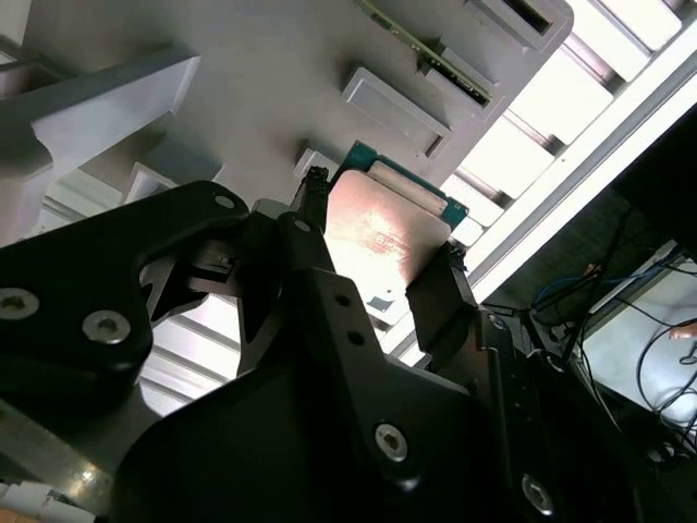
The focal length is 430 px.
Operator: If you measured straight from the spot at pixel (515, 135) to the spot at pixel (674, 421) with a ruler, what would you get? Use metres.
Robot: 1.681
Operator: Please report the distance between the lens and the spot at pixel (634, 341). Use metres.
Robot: 1.227
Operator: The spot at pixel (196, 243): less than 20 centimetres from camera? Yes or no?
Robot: Yes.
